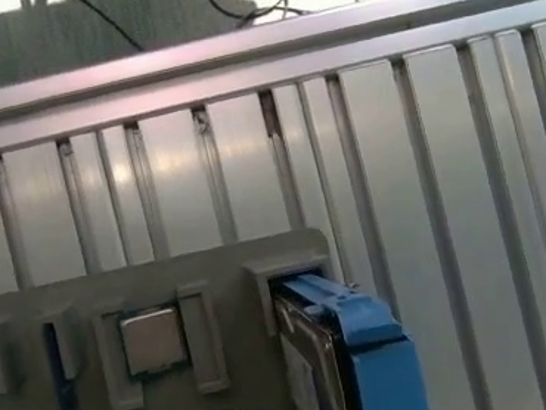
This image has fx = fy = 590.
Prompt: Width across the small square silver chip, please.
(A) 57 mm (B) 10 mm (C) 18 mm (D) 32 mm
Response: D

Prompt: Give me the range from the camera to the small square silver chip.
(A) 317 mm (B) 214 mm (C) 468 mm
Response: A

